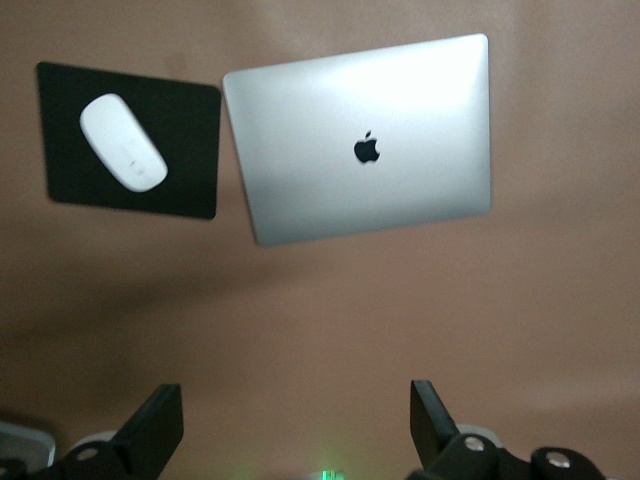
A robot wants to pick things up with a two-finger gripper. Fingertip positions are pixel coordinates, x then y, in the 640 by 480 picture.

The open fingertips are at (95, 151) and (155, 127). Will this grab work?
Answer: Yes

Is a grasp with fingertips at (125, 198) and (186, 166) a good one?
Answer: No

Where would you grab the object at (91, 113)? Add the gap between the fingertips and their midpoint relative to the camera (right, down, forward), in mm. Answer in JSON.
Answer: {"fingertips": [[89, 150], [149, 111]], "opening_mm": 88, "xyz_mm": [-239, -132, 451]}

